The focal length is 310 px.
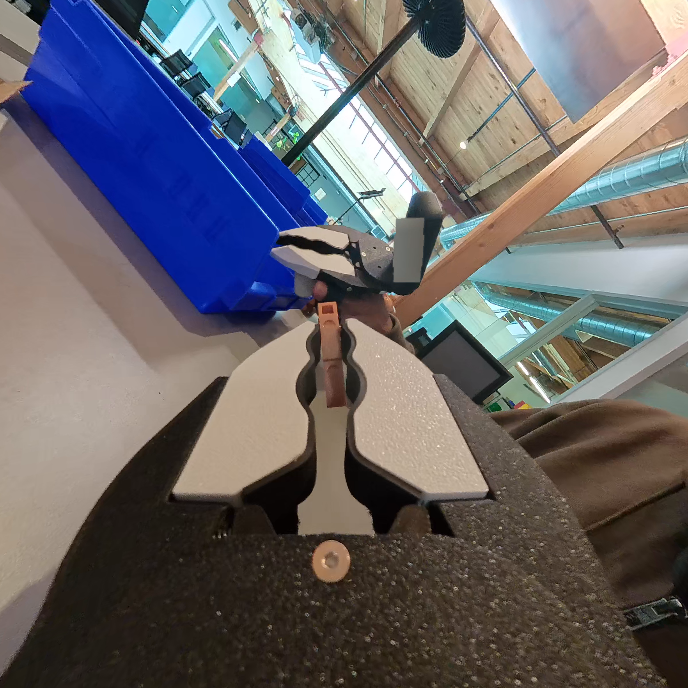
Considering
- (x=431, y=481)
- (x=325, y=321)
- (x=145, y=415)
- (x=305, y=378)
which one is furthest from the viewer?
(x=145, y=415)

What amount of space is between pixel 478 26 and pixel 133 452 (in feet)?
14.181

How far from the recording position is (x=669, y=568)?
21.4 cm

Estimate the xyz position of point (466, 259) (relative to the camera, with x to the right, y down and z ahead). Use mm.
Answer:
(695, -485, 1829)

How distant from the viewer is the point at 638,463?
0.288 meters

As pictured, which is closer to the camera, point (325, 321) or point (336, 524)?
point (325, 321)

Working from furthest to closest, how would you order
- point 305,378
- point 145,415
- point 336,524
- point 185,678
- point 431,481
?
point 336,524 → point 145,415 → point 305,378 → point 431,481 → point 185,678

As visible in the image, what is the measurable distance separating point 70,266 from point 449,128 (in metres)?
6.224

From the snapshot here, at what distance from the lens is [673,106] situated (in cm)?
161.4

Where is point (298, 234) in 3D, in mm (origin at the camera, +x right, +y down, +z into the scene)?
(-49, -116, 334)

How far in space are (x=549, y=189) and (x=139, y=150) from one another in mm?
2045

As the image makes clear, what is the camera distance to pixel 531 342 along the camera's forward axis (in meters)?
3.084

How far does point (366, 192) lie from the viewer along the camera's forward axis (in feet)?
13.520

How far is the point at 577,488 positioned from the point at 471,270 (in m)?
1.739

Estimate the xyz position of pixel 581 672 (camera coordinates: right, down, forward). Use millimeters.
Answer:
(30, 41, 40)

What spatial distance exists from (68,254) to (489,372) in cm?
102.9

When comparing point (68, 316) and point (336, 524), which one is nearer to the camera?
point (68, 316)

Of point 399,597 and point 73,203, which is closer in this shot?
point 399,597

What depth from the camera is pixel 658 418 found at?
324 millimetres

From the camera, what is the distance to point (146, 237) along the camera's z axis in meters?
0.273

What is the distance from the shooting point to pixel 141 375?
0.175 meters

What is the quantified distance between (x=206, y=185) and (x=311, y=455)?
25.7 cm

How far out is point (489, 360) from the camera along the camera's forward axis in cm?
99.8
